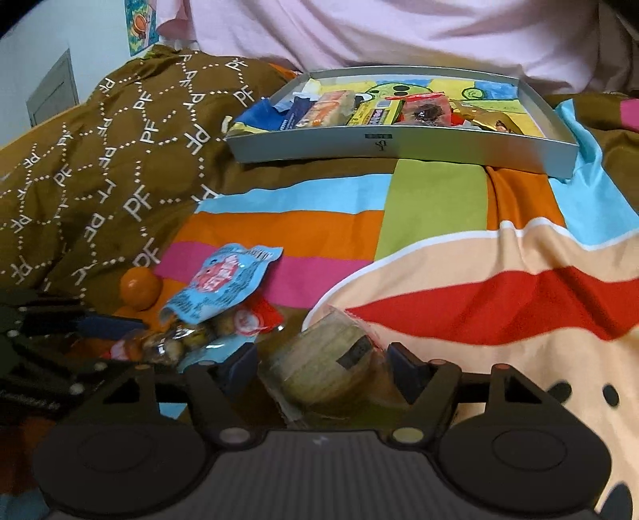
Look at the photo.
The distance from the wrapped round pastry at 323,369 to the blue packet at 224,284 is 10.1 cm.
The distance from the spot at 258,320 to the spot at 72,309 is 14.7 cm.
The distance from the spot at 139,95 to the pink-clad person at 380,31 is 37.1 cm.
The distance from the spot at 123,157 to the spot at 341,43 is 37.0 cm.
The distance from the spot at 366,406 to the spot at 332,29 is 51.3 cm.
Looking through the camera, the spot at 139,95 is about 31.5 cm away.
